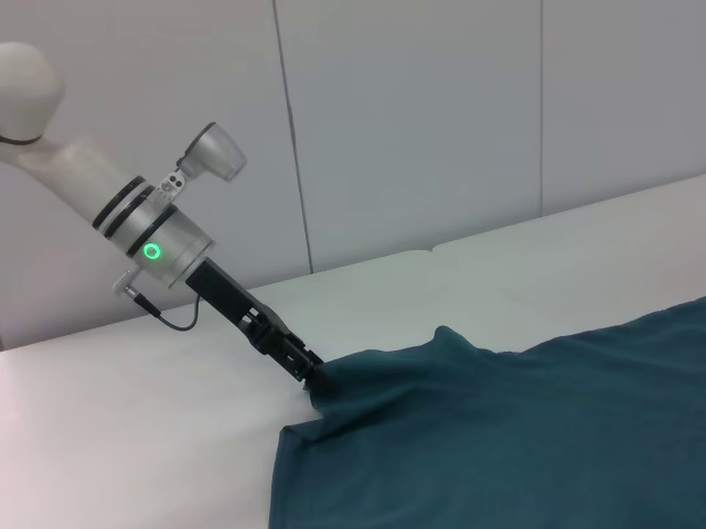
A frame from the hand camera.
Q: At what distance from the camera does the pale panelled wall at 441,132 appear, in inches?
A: 34.9
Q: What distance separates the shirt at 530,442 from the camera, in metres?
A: 0.501
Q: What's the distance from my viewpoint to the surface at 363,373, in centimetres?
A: 59.5
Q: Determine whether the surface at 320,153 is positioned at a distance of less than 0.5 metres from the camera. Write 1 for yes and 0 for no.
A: 0
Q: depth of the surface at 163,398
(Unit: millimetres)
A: 632
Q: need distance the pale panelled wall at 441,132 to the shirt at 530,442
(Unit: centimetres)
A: 49.4
